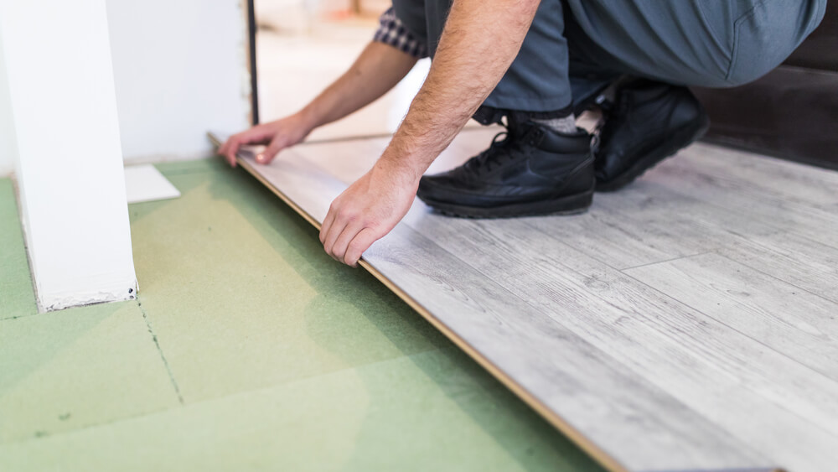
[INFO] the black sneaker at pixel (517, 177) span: 0.27 m
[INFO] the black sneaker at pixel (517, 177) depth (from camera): 1.46 m
